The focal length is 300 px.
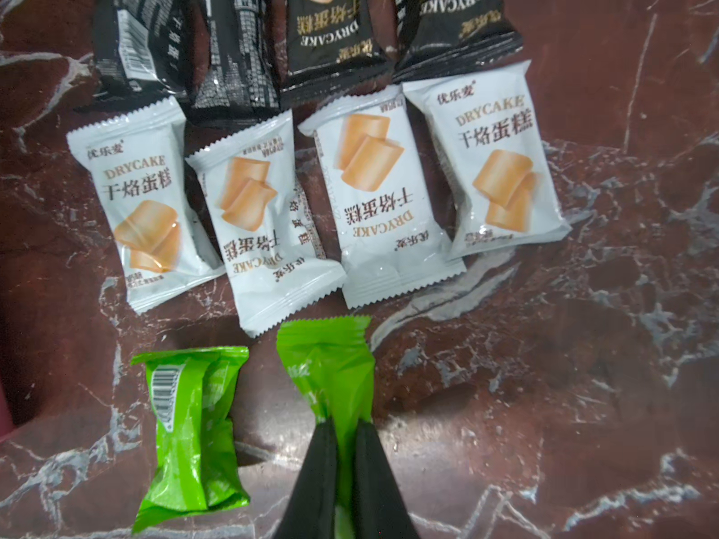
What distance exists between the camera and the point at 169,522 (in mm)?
154

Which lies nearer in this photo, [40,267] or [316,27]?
[316,27]

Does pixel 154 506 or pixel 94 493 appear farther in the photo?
pixel 94 493

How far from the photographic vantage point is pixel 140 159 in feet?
0.436

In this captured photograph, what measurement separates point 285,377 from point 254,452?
0.039m

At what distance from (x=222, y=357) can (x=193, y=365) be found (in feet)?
0.041

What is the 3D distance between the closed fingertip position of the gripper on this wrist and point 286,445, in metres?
0.071

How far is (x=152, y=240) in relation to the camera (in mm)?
132

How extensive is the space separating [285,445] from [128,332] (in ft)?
0.334

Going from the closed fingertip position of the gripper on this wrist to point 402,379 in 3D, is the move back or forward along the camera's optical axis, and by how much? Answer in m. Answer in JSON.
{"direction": "forward", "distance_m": 0.053}

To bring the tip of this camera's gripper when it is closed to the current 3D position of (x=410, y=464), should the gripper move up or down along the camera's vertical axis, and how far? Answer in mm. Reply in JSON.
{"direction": "down", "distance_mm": 37}

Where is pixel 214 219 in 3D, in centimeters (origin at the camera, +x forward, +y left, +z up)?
(13.4, 6.7, 2.1)

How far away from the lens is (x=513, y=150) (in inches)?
5.06

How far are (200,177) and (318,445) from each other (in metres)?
0.121

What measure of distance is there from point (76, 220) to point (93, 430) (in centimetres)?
10.9

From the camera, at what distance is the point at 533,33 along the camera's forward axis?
0.148 metres

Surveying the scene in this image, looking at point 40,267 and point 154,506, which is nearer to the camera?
point 154,506

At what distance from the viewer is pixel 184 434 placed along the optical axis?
124 millimetres

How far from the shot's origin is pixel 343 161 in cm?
13.6

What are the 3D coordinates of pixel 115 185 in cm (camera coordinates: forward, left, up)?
(13.0, 11.0, 3.5)

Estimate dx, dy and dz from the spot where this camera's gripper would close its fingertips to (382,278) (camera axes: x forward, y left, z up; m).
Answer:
(0.044, -0.015, 0.046)

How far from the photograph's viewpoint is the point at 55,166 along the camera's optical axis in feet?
0.533

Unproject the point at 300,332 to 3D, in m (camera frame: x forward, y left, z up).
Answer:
(0.101, 0.020, -0.020)

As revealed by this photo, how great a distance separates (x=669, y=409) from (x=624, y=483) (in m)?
0.037

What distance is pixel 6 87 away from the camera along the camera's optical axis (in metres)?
0.165
